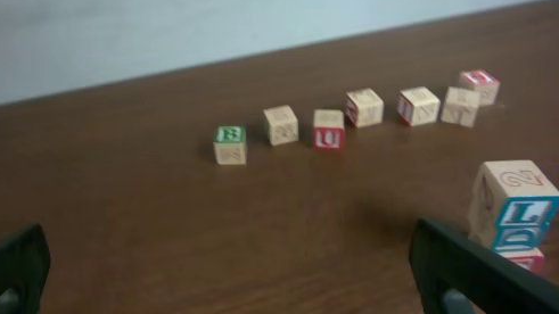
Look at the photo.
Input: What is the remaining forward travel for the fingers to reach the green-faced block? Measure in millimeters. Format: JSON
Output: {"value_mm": 274}
